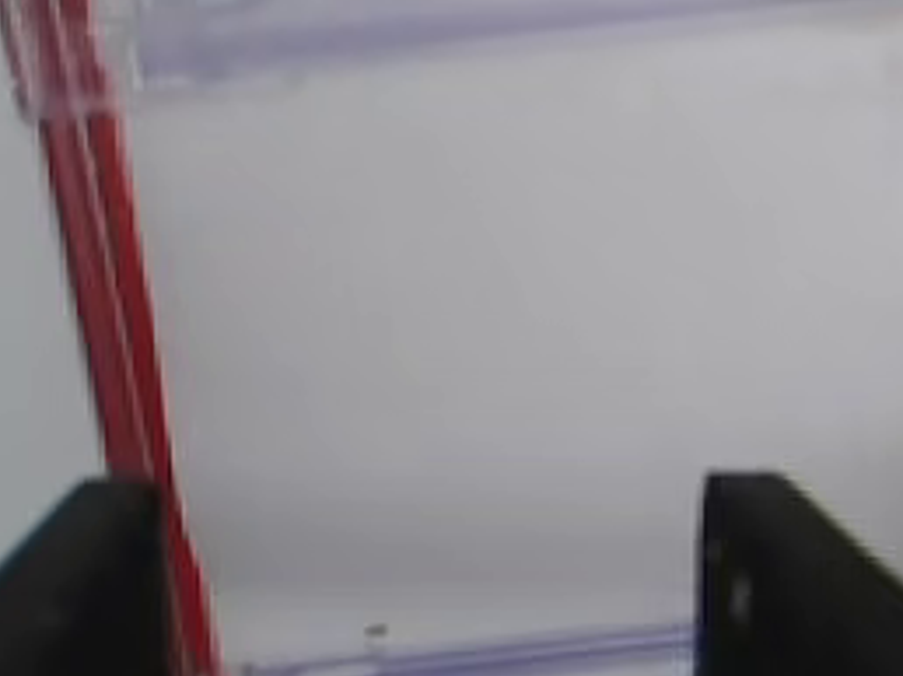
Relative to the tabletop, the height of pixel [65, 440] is 0.0 centimetres.
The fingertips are 12.0 centimetres off the tabletop.
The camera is 21.9 centimetres above the tabletop.
